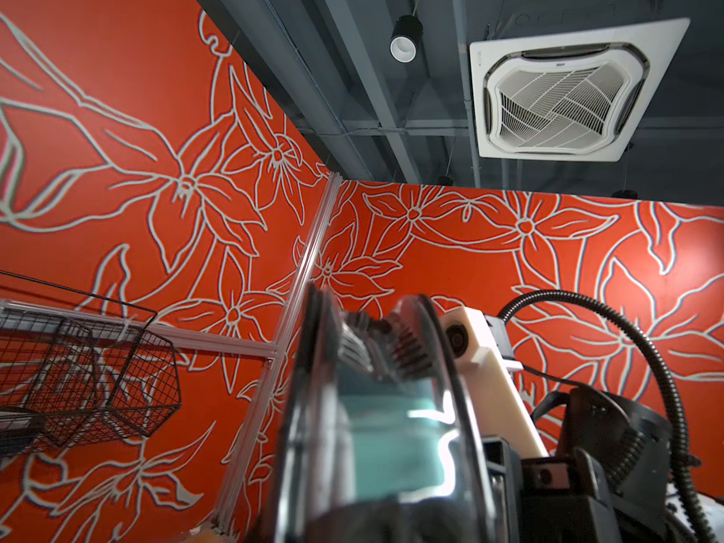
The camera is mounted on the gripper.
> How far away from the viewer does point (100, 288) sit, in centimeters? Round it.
approx. 51 centimeters
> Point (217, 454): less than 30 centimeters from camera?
no
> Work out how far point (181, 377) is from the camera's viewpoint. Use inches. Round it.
approx. 26 inches
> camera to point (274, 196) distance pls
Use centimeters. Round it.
approx. 81 centimeters
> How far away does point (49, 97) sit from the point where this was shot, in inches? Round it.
approx. 17 inches
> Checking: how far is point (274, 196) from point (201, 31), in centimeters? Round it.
approx. 34 centimeters
